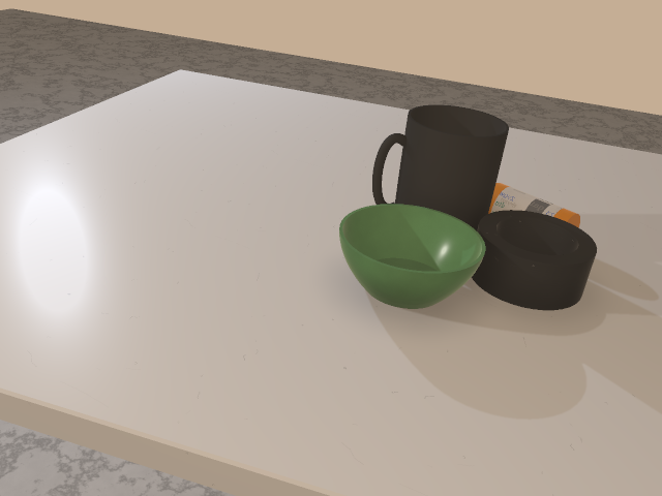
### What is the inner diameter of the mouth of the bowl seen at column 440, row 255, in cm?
12.3 centimeters

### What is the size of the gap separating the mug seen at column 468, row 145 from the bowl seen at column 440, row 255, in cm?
0.6 centimeters

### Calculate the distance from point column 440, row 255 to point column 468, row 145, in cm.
10.7 centimeters

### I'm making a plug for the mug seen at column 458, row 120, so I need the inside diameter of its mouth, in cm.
9.4 centimeters

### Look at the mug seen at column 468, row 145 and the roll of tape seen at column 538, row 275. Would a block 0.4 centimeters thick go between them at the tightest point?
yes

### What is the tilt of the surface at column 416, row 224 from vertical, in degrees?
20 degrees

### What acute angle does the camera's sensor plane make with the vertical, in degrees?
29 degrees

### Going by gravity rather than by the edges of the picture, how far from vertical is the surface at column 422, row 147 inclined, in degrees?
0 degrees

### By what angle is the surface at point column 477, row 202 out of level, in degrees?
89 degrees

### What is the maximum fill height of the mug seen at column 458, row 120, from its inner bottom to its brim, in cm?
12.5 centimeters

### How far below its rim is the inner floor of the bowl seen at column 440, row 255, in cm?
4.7 centimeters

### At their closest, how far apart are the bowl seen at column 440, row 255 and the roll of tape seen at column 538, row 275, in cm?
0.9 centimeters

